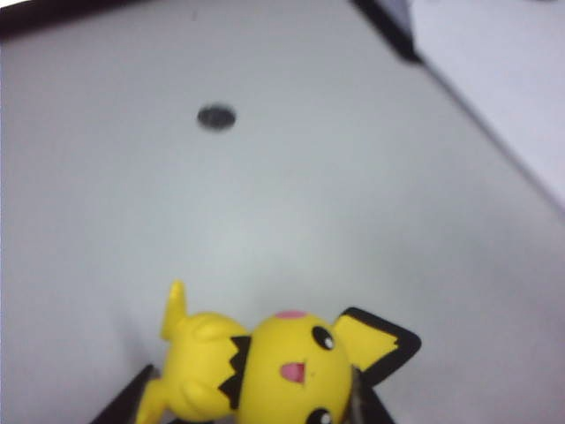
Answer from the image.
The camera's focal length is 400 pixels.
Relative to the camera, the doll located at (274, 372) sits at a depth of 8.5 centimeters.
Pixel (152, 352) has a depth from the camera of 13.2 centimeters.
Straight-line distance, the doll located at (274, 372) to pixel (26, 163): 14.9 centimeters.
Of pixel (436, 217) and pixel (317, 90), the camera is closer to pixel (436, 217).
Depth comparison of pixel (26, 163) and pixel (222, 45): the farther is pixel (222, 45).
